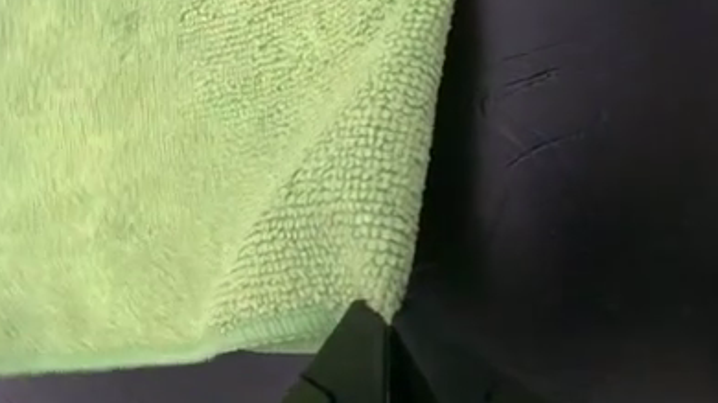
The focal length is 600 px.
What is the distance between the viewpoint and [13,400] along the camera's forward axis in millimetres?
187

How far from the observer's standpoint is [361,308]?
0.10 meters

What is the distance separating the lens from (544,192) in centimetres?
14.0

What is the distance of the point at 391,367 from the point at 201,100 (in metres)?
0.10

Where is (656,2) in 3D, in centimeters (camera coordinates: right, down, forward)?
(6.4, -4.3, 13.4)

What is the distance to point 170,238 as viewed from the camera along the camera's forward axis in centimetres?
15.7

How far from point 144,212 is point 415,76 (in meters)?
0.08

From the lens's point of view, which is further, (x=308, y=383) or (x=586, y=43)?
(x=586, y=43)

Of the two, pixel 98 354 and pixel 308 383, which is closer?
pixel 308 383

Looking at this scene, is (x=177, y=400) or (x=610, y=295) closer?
(x=610, y=295)

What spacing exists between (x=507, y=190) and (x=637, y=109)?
33mm

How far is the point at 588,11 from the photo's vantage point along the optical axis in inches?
5.44

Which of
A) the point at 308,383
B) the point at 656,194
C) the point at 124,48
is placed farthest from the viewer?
the point at 124,48

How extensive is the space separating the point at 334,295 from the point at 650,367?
0.07 meters

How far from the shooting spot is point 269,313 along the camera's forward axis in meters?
0.13

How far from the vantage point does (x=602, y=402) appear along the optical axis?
0.14 meters

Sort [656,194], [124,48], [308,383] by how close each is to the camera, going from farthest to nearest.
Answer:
[124,48]
[656,194]
[308,383]

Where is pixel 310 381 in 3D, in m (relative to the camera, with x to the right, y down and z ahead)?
(-0.006, 0.022, 0.072)

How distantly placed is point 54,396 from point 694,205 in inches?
7.38

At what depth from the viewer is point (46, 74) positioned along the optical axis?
0.17 m

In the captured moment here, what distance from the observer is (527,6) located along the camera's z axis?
14.2 cm

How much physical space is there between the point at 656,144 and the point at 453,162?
44 mm

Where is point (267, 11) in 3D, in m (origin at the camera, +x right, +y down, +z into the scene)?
(-0.023, -0.047, 0.150)
